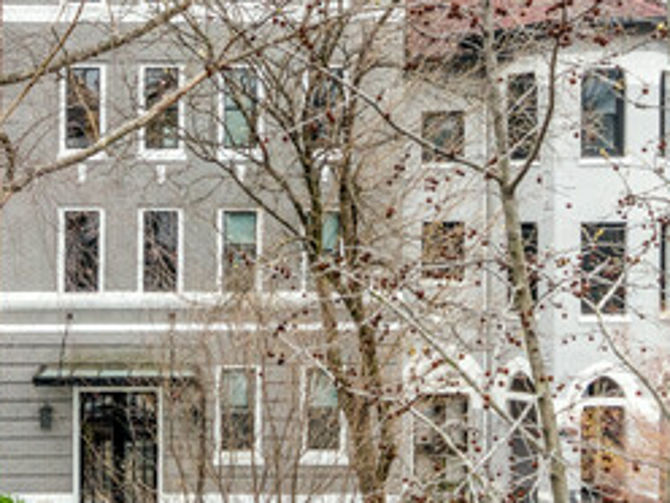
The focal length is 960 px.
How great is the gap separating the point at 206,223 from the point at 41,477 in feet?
17.5

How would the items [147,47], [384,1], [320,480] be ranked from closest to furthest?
[320,480]
[384,1]
[147,47]

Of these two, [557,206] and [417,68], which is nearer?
[417,68]

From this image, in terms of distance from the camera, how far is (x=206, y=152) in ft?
43.0

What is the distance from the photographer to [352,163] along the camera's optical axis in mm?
12574

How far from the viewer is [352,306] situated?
8472 millimetres

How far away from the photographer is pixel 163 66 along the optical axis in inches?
633

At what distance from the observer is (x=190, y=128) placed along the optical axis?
626 inches

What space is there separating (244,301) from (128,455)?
7175 millimetres

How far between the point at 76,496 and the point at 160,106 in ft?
33.6

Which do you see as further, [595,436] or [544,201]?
[544,201]

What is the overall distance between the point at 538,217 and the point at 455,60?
4.48 meters

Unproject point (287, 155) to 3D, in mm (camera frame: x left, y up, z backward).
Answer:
(786, 1553, -15418)

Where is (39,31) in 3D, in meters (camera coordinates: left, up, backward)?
(5.13, 3.82, -15.90)

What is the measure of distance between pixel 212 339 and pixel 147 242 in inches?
194

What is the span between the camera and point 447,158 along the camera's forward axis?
563 centimetres

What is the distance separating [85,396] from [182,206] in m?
3.80

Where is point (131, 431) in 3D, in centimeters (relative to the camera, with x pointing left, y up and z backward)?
(364, -318, -1694)

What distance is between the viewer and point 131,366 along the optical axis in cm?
1624

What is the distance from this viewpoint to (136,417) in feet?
56.1

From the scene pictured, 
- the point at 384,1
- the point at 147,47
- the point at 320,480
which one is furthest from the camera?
the point at 147,47

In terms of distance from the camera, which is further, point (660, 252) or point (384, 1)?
point (660, 252)

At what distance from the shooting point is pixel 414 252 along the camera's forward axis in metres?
13.7
